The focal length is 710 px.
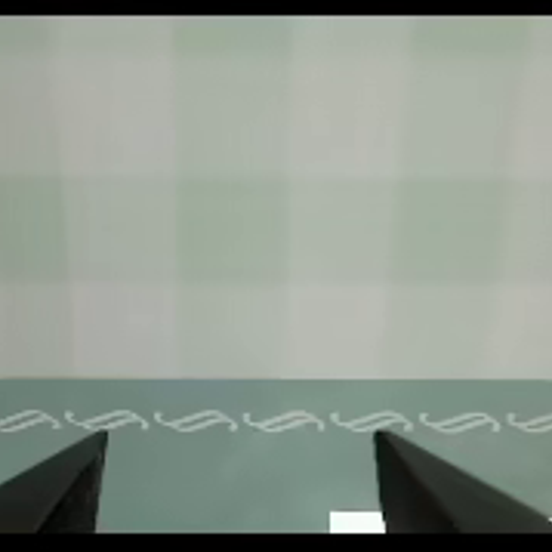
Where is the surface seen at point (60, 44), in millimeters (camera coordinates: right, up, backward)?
(-76, 81, -250)

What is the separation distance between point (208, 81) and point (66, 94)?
5.1 cm

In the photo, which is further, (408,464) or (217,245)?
(217,245)

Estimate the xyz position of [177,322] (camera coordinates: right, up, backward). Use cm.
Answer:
(-4.0, -1.9, -28.3)

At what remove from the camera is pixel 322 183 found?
10.70 inches

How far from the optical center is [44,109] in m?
0.256

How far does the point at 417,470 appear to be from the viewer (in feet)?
0.543

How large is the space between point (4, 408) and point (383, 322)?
0.163 m

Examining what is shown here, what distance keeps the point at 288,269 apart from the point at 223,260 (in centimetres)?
2.6

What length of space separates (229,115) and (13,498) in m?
0.164

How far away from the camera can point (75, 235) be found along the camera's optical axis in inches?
10.60

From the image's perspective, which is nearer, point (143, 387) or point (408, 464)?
point (408, 464)

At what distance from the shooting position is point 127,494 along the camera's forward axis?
307 mm

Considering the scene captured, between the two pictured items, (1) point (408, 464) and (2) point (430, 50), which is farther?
(2) point (430, 50)

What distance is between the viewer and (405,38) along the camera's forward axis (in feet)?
0.852

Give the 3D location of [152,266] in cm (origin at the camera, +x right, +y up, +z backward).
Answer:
(-4.8, 0.4, -27.5)

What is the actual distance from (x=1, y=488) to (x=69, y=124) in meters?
0.152

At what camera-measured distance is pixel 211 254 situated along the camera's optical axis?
27.6 cm

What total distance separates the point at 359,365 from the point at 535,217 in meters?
0.090

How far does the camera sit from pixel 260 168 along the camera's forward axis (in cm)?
26.8

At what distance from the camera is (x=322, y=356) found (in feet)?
0.964
